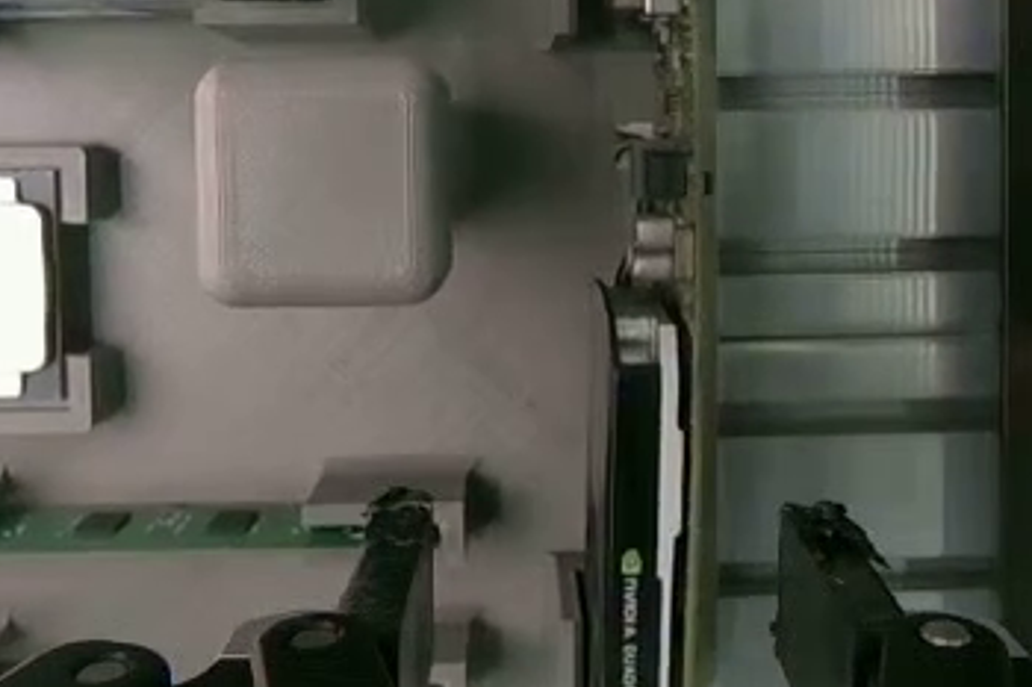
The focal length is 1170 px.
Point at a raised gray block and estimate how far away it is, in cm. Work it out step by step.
Location: (319, 181)
Edges: (196, 178), (449, 178)
Apparent span = 449 − 196 = 253 px
True span ≈ 3.0 cm
Distance from the camera = focal length × true span ÷ apparent span = 1170 × 3.0 ÷ 253 = 13.9 cm
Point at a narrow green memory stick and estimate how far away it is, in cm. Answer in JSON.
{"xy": [104, 529], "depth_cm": 25.8}
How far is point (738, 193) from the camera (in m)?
0.282
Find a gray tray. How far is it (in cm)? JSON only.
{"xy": [502, 287], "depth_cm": 27.5}
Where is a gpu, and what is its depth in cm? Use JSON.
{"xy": [641, 617], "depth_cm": 20.3}
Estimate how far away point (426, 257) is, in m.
0.135
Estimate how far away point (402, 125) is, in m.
0.134
